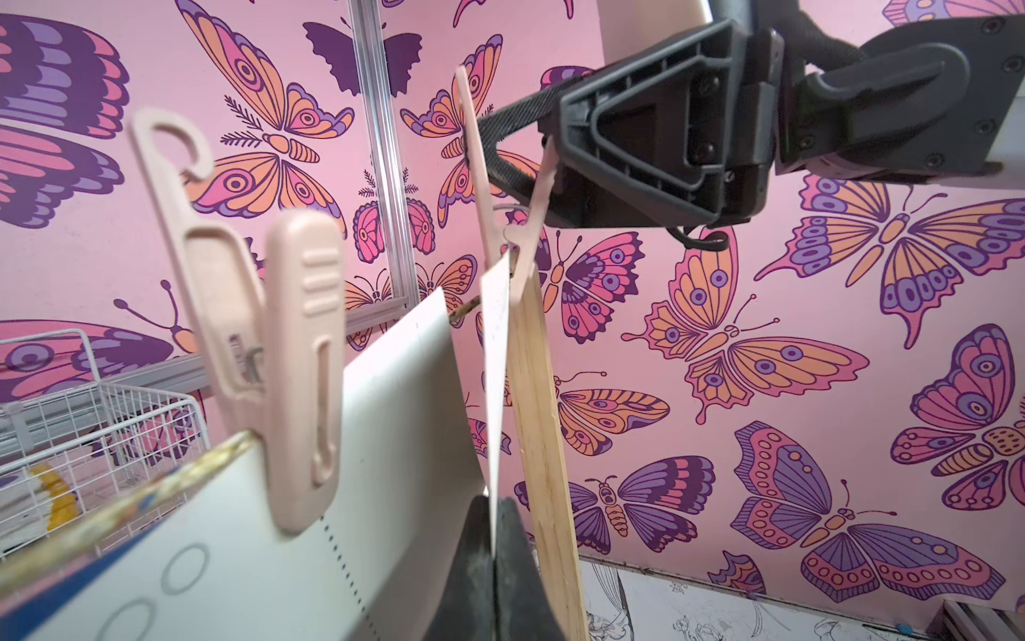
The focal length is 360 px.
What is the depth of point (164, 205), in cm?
6.8
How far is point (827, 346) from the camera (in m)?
0.44
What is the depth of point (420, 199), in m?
0.65
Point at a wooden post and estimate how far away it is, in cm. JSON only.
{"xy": [531, 385], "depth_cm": 21.7}
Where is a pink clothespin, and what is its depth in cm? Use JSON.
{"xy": [268, 328], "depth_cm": 6.4}
